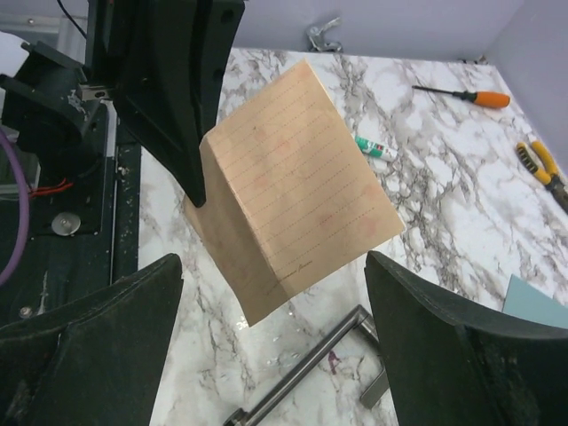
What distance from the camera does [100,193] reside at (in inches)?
16.72

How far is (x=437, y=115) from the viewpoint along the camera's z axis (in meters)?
0.624

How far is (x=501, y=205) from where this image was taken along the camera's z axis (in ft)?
1.810

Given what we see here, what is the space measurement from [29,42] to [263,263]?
582 millimetres

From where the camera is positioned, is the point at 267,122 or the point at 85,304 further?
the point at 267,122

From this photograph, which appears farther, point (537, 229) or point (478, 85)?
point (478, 85)

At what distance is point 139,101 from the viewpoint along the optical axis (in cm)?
20.6

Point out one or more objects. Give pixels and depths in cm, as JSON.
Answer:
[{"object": "metal bar", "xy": [306, 367], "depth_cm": 36.0}]

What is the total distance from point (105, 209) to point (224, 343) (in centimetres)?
21.7

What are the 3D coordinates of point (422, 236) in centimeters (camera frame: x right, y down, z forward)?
(19.2, 3.0, 49.3)

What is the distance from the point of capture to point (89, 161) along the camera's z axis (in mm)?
417

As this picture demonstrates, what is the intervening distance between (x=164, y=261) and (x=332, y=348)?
31.2cm

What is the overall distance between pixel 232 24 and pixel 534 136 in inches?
27.08

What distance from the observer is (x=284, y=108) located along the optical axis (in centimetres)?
17.6

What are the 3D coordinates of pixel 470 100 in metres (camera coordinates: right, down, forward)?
(0.351, -0.219, 0.658)

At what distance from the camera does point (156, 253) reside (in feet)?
1.340

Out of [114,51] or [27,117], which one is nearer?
[114,51]

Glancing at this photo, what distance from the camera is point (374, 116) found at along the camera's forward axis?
590mm
